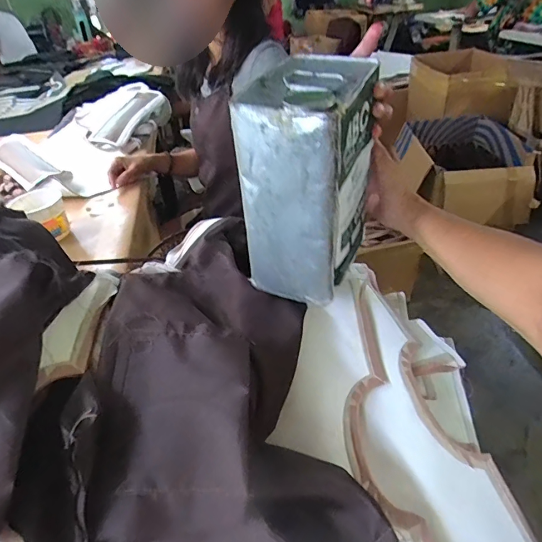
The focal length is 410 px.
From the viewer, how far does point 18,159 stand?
1.016m

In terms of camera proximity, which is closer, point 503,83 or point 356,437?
point 356,437

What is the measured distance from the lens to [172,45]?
3.643 ft

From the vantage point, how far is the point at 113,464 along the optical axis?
0.326 meters

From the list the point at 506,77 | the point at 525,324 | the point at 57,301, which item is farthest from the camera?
the point at 506,77

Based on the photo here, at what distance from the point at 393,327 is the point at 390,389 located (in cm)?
8.8

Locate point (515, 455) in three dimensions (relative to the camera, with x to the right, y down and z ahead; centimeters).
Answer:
(72.7, 54.9, 122.0)

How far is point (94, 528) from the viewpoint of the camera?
0.997 feet

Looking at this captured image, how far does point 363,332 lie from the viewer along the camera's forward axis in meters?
0.502

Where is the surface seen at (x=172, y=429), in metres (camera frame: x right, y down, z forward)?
(-0.080, 0.130, 0.335)

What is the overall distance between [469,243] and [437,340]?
162mm

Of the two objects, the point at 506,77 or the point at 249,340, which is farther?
the point at 506,77

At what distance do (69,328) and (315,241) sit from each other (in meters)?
0.266

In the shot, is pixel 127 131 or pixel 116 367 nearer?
pixel 116 367

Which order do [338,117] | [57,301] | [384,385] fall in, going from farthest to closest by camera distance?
[384,385], [57,301], [338,117]

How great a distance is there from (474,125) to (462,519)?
7.555 feet

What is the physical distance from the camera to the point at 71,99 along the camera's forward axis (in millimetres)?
1576

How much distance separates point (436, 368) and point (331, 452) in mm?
174

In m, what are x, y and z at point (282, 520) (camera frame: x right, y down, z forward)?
(0.009, 0.193, 0.317)

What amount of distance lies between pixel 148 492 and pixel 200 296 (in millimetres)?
245

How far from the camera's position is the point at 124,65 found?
2.229 metres

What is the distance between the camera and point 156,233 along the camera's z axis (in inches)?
40.25

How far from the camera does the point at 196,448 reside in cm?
32.5
